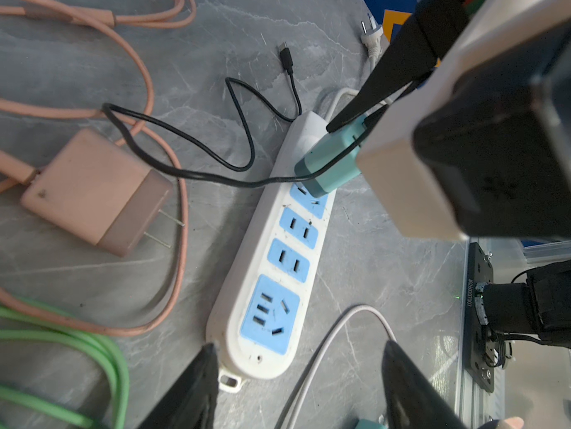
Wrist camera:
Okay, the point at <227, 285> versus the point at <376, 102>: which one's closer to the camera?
The point at <376, 102>
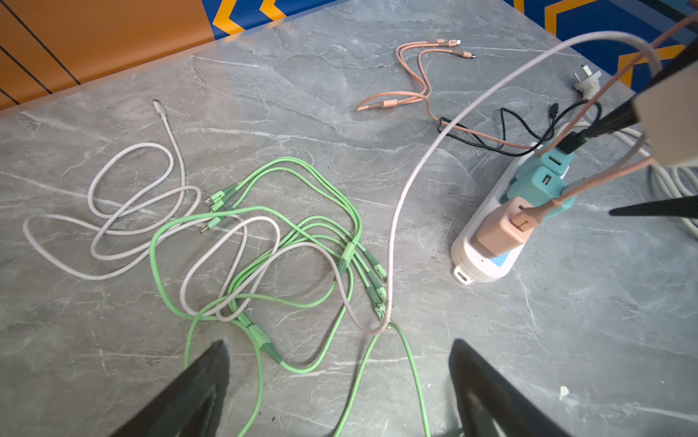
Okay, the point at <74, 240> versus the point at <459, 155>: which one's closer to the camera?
The point at <74, 240>
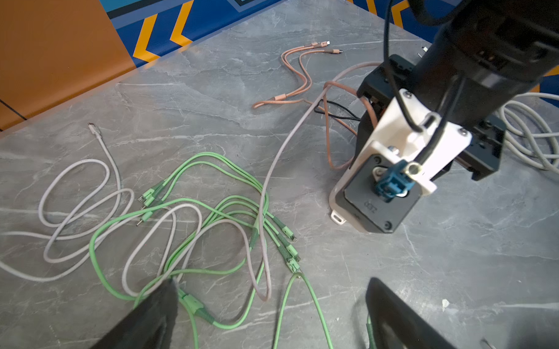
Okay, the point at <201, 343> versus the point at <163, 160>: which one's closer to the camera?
The point at <201, 343>
